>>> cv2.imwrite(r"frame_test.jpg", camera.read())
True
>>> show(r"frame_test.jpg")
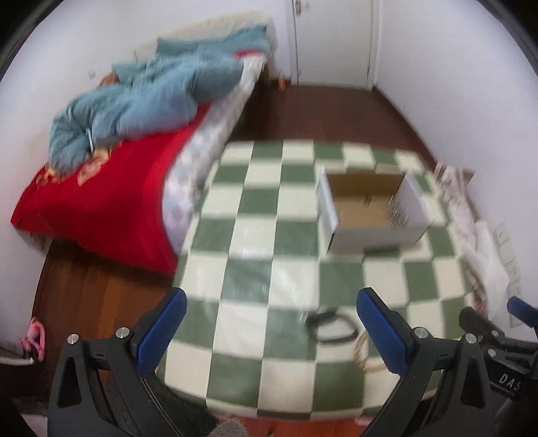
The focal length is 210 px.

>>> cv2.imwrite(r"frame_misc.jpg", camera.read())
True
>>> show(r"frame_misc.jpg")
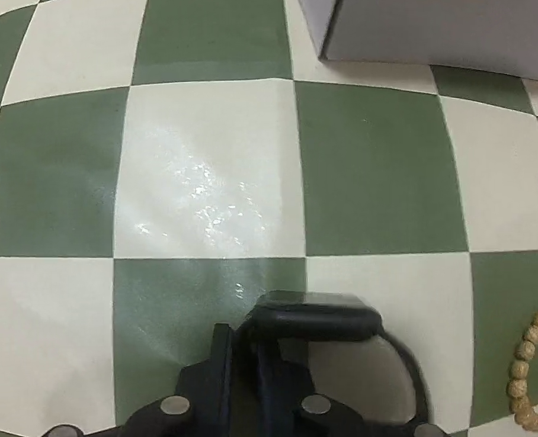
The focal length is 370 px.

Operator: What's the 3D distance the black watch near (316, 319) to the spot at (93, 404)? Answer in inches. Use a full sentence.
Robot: As the crow flies, the black watch near (316, 319) to the spot at (93, 404) is 3.8 in.
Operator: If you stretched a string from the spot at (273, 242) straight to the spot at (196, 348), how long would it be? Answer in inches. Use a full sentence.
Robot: The actual distance between the spot at (273, 242) and the spot at (196, 348) is close to 2.0 in.
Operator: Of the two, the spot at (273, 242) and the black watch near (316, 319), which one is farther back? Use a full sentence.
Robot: Of the spot at (273, 242) and the black watch near (316, 319), the more remote from the camera is the spot at (273, 242).
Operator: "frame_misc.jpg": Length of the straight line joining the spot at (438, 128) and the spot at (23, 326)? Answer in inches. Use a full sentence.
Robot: The distance separating the spot at (438, 128) and the spot at (23, 326) is roughly 8.4 in.
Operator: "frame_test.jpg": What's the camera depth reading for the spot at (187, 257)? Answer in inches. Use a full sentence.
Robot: As far as I can tell, the spot at (187, 257) is 13.8 in from the camera.
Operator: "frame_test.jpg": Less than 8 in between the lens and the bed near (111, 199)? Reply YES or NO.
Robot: NO
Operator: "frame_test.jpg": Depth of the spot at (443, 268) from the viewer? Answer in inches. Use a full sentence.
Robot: Relative to the camera, the spot at (443, 268) sits at a depth of 11.3 in.
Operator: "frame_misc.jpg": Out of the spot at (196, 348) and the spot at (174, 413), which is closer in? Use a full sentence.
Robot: In the depth comparison of the spot at (196, 348) and the spot at (174, 413), the closer one is the spot at (174, 413).
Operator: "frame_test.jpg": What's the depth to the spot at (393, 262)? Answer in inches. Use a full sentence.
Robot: Seen from the camera, the spot at (393, 262) lies at a depth of 12.2 in.
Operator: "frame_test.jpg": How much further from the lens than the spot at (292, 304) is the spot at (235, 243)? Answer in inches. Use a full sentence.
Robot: The front-to-back separation from the spot at (292, 304) back to the spot at (235, 243) is 2.6 in.
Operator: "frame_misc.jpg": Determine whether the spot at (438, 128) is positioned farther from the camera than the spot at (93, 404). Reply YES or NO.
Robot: YES
